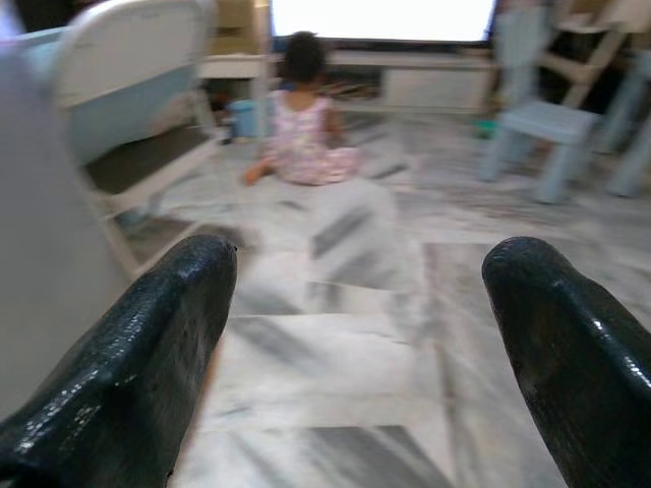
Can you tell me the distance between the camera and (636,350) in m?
0.061

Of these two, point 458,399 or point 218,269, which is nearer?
point 218,269

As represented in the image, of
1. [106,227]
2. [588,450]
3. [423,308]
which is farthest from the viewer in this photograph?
[423,308]

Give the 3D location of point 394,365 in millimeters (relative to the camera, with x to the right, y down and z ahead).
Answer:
(168, 311, 1007)

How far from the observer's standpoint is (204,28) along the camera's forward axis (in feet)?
3.136

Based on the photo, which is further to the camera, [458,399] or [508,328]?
[458,399]

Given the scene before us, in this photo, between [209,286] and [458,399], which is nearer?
[209,286]

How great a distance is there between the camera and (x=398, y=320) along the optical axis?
44.11 inches

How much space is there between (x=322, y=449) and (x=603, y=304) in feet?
2.961

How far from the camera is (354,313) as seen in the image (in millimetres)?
1145

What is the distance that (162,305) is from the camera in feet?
0.221

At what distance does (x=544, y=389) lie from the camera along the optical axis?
0.255ft

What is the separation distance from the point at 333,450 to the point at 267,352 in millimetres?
292

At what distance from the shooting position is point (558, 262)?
83 mm

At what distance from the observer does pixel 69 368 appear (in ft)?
0.186

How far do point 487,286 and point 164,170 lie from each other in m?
0.976

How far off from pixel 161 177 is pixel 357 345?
63.0cm

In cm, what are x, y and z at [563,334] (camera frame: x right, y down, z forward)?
(4.2, 1.7, 7.2)

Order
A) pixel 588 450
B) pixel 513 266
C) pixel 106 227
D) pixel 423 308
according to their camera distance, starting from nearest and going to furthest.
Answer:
pixel 588 450
pixel 513 266
pixel 106 227
pixel 423 308

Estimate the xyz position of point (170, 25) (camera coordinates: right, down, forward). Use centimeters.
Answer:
(-31.5, -43.1, 84.2)

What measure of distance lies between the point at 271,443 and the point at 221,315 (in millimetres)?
884

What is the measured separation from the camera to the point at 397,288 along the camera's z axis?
1.222 meters
